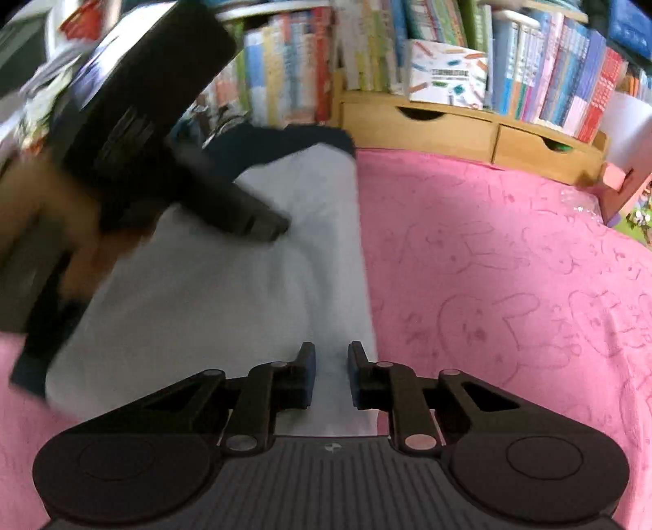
Estimate depth: the spot at (x=487, y=283). No need to be exact.

approx. 226 millimetres

What's the difference between how far the spot at (x=369, y=170) is and how far the spot at (x=238, y=485) is from the camera? No need to be exact.

approx. 319 millimetres

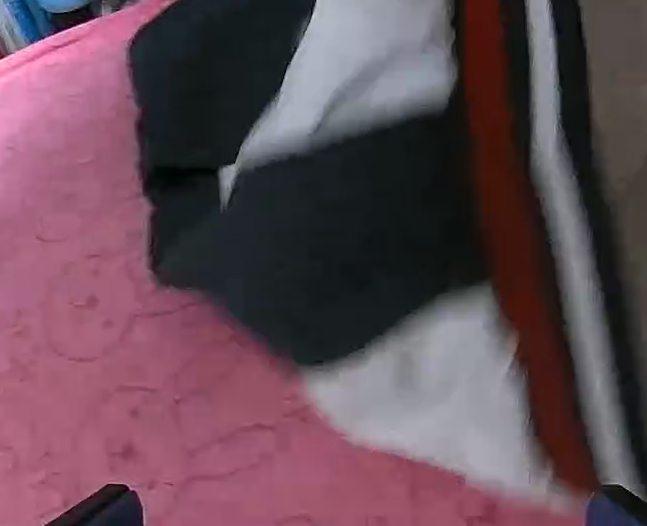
Estimate depth: the spot at (x=126, y=381). No need to be exact.

approx. 341 millimetres

What's the difference between how far the spot at (x=249, y=12) is and how far the spot at (x=174, y=350) is from the camera? No need to be exact.

approx. 136 millimetres

